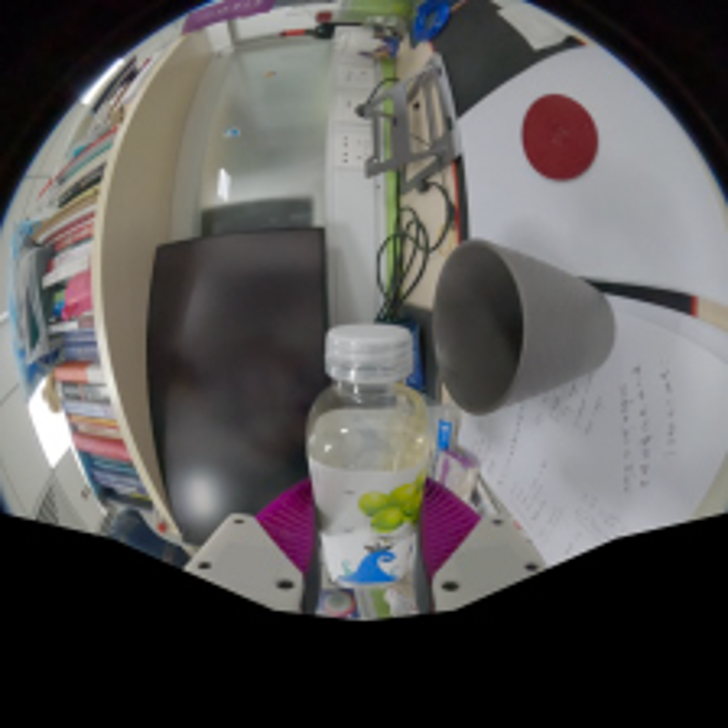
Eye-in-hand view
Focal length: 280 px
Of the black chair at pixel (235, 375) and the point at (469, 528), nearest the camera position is the point at (469, 528).
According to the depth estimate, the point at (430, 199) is 43 centimetres from the camera.
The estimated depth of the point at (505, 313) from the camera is 20 centimetres.
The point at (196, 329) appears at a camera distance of 46 centimetres.
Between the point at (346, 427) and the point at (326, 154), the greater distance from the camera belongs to the point at (326, 154).
